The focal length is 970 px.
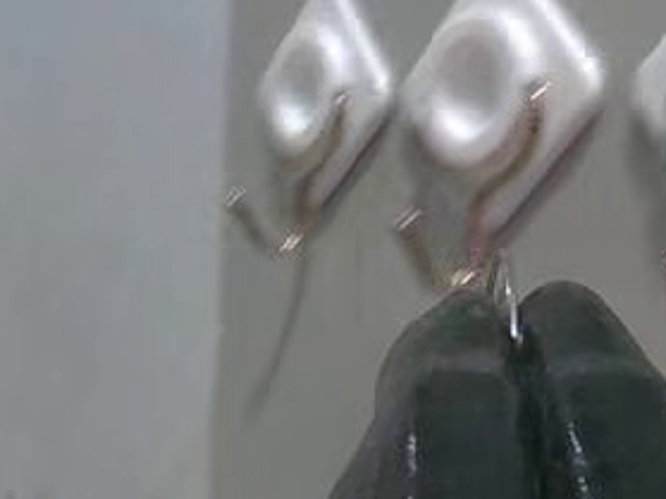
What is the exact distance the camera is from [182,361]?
30.6 cm

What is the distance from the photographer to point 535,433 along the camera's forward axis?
0.07m

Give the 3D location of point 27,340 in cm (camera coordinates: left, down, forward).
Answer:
(12.9, 3.9, 42.6)

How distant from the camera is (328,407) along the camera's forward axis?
0.24 m

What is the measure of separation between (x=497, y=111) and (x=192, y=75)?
0.14 m

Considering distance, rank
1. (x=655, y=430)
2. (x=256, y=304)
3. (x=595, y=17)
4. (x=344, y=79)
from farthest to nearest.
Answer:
1. (x=256, y=304)
2. (x=344, y=79)
3. (x=595, y=17)
4. (x=655, y=430)

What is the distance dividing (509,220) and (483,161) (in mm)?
13

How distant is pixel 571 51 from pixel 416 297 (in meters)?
0.07

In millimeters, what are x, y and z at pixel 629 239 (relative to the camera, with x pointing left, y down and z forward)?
(-50, -2, 159)

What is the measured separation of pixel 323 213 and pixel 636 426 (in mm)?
173

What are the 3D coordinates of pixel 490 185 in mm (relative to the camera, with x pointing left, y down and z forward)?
(-31, -12, 186)

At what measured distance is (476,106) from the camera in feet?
0.62

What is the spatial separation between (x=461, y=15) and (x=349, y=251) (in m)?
0.06

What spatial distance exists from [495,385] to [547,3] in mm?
117

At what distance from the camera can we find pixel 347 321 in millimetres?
230

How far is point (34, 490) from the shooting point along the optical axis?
419mm

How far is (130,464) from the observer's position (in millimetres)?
339

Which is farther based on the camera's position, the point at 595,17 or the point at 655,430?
the point at 595,17

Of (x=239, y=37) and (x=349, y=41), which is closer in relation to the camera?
(x=349, y=41)

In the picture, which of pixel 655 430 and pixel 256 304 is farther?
pixel 256 304

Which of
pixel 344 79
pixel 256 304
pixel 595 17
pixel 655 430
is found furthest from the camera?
pixel 256 304

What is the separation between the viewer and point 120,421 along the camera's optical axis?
34.6 centimetres

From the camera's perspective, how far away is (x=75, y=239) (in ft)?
1.25
